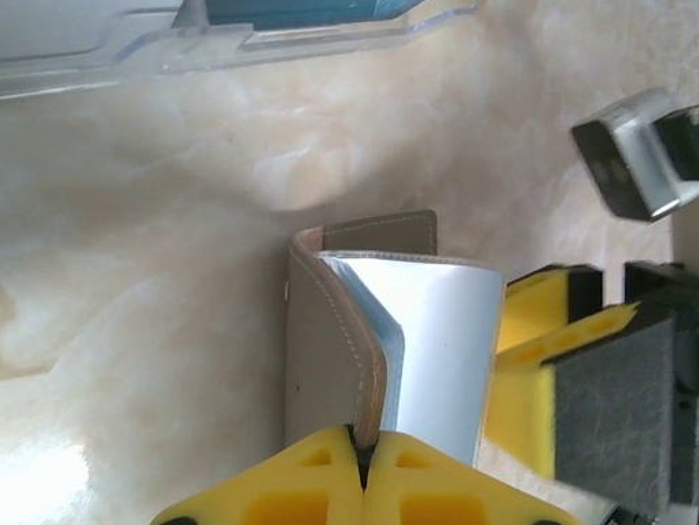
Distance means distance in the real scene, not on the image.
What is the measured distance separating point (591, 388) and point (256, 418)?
102 mm

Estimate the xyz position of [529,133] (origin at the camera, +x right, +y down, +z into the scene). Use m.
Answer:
(0.088, -0.063, 0.263)

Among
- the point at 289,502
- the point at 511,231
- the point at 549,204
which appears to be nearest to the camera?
the point at 289,502

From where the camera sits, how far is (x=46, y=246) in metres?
0.125

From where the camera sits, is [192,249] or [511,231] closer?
[192,249]

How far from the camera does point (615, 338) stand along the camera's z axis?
0.149 meters

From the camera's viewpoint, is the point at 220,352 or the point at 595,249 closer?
the point at 220,352

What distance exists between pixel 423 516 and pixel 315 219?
0.120 m

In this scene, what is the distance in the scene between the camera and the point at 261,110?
159mm

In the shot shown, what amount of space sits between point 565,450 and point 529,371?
0.025 m

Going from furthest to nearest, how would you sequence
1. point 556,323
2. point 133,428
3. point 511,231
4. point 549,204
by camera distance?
point 549,204, point 511,231, point 556,323, point 133,428

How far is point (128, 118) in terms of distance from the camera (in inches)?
5.26

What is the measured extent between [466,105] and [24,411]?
0.189 m

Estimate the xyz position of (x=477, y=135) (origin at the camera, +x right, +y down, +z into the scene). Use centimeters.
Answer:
(5.6, -5.5, 23.4)

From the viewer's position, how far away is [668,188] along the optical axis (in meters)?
0.177

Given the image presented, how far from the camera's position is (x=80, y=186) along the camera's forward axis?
0.128 m

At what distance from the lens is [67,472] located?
0.135 metres

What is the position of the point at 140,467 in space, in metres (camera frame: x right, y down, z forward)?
(-0.057, 0.056, 0.148)

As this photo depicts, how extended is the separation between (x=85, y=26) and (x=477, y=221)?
176 millimetres

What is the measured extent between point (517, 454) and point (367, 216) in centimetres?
9.3

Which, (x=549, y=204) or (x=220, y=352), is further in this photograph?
(x=549, y=204)

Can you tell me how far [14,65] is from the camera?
4.58 inches

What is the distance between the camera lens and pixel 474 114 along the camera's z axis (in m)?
0.230
